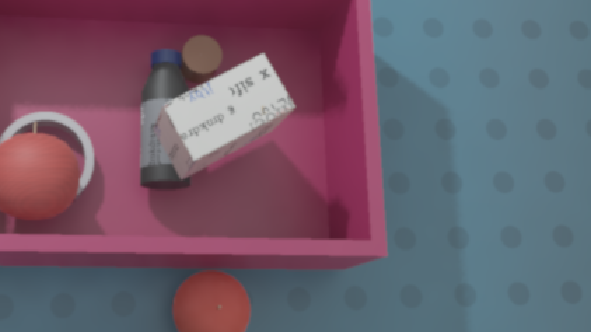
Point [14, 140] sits 72.7 cm from the camera.
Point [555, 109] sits 97.4 cm from the camera.
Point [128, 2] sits 82.1 cm from the camera.
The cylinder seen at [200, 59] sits 84.7 cm from the camera.
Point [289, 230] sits 86.7 cm from the camera.
